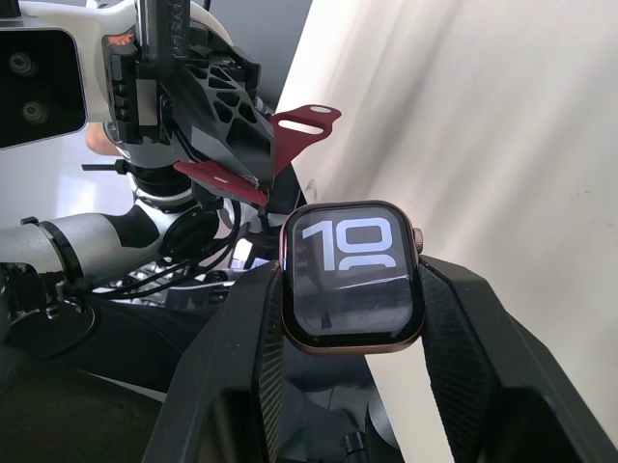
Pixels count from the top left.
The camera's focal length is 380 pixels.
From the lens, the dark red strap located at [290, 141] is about 5.4 inches away.
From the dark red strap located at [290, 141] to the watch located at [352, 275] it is 2.6 inches.
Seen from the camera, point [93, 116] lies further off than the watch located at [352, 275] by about 2.3 inches.
